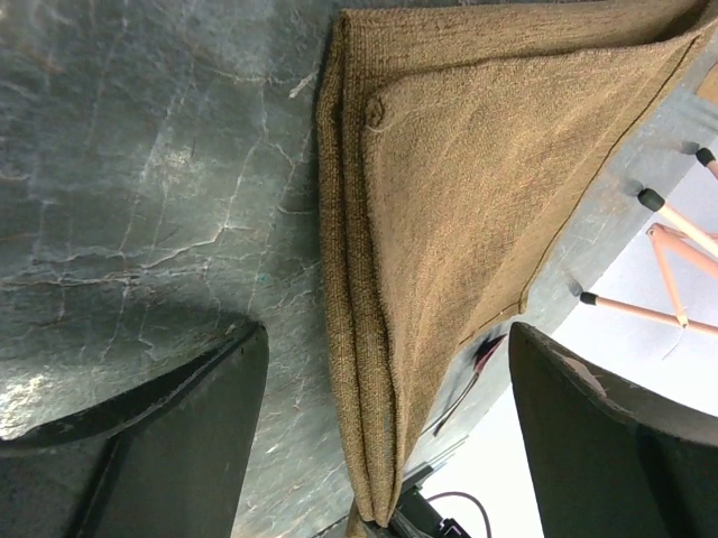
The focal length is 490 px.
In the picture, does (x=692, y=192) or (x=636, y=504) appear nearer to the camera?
(x=636, y=504)

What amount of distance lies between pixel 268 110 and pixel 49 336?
0.063 meters

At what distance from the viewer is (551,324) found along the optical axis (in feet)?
2.351

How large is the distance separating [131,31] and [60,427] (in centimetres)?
6.1

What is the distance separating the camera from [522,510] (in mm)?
864

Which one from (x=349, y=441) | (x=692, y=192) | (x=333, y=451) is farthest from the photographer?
(x=692, y=192)

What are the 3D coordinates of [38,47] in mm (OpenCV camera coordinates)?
(-43, -30, 69)

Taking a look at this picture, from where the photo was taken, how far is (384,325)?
14.9cm

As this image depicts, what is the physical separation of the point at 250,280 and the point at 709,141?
87.2 centimetres

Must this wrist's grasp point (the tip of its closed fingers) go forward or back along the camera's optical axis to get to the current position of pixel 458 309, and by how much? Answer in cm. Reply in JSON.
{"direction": "forward", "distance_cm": 9.0}

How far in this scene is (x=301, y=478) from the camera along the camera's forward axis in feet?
0.945

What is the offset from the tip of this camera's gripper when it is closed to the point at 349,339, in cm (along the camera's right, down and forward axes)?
(-1.1, 0.3, 0.4)

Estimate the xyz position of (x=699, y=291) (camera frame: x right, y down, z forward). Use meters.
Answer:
(0.569, 0.038, 0.768)

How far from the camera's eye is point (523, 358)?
12.7cm

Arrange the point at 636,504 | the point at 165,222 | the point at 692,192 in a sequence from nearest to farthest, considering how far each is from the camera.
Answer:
the point at 636,504, the point at 165,222, the point at 692,192

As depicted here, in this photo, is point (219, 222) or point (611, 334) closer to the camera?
point (219, 222)

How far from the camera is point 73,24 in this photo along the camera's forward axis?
70mm

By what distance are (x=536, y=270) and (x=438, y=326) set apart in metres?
0.158

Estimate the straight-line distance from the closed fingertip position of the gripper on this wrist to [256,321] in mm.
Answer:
39

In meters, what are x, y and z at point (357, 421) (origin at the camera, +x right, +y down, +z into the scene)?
(0.000, 0.055, 0.173)

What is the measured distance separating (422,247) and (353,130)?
0.064 metres

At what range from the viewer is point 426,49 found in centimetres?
11.3

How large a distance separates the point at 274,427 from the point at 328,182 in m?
0.129

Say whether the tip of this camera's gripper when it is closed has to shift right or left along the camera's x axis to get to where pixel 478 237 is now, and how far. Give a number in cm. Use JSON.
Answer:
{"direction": "right", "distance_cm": 4.4}

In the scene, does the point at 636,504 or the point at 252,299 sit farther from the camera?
the point at 252,299

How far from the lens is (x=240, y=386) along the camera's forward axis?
0.403 feet

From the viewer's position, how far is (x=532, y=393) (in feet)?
0.386
